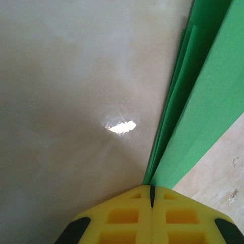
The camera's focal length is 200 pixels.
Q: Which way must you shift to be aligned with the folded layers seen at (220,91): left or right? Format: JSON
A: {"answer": "right"}
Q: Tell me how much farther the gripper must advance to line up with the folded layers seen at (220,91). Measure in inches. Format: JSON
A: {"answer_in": 1}
